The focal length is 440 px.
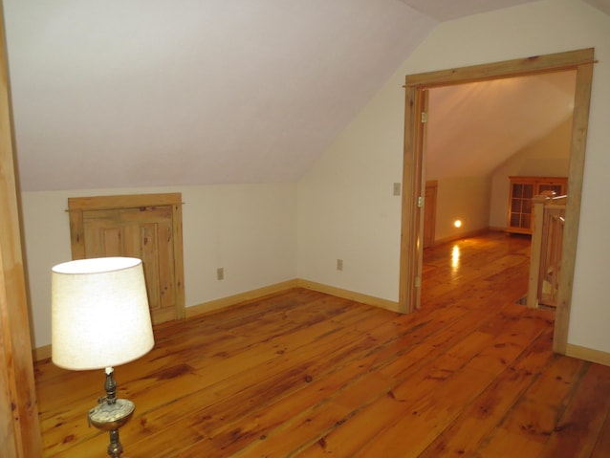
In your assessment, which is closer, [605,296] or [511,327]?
[605,296]

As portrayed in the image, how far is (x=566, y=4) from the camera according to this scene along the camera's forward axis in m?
2.92

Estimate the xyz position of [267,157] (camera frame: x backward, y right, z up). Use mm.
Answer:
(-3960, -337, 641)

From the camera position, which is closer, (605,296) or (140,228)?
(605,296)

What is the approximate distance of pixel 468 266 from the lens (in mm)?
5731

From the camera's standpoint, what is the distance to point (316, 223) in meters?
4.61

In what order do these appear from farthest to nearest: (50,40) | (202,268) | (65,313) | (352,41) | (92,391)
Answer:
(202,268) → (352,41) → (92,391) → (50,40) → (65,313)

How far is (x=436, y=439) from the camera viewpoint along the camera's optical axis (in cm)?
215

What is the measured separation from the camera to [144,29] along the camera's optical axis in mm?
2223

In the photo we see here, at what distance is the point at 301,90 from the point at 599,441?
283cm

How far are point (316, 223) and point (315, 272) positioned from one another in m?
0.54

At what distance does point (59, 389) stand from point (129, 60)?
1.92 meters

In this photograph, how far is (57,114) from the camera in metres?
2.43

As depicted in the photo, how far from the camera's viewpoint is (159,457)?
2.01 m

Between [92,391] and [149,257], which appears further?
[149,257]

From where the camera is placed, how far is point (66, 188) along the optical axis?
3027 mm

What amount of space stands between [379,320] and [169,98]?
241cm

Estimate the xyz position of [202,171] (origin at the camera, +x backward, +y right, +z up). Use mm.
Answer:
(-3658, -848, 473)

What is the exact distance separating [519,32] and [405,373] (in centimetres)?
250

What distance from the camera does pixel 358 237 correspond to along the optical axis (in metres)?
4.27

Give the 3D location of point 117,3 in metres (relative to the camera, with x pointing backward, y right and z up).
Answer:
(-2.04, -0.86, 1.04)

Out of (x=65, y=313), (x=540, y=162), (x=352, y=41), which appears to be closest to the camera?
(x=65, y=313)

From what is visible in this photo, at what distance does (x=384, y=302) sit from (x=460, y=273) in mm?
1684
